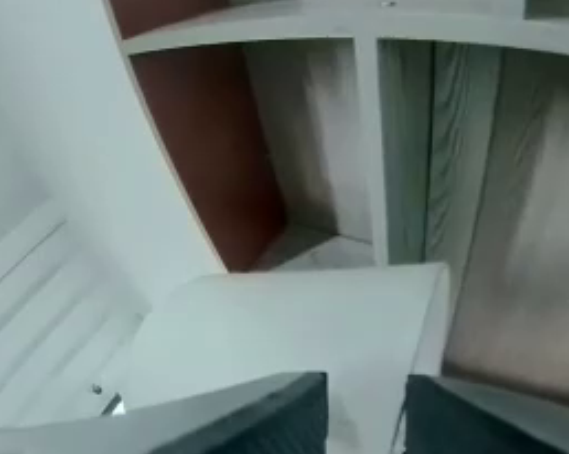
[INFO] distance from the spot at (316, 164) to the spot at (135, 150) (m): 0.463
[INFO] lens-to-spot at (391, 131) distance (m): 0.181
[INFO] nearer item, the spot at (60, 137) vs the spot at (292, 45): spot at (292, 45)
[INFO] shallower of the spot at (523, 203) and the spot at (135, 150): spot at (523, 203)
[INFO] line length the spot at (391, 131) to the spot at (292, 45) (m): 0.187
